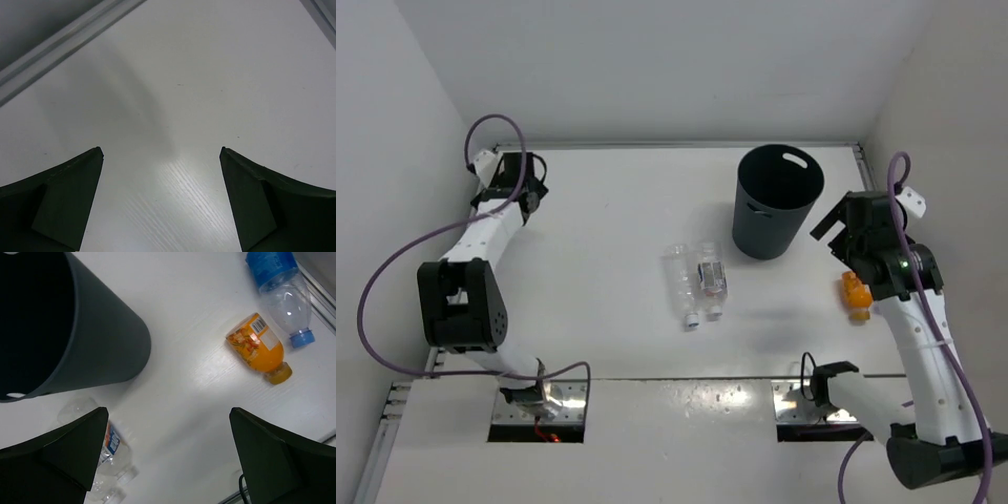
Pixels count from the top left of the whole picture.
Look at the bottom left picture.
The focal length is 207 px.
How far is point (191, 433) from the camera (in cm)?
40.5
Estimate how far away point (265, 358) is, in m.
0.318
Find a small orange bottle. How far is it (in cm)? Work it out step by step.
Pixel: (257, 349)
Opposite edges: (247, 364), (278, 339)
Size in the image = sqrt((278 - 247)^2 + (364 - 339)^2) = 40 px
Physical size ≈ 5.9 cm
Distance from the camera = focal length * physical size / size in the image = 207 * 5.9 / 40 = 30.5 cm
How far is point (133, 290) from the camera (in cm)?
43.4
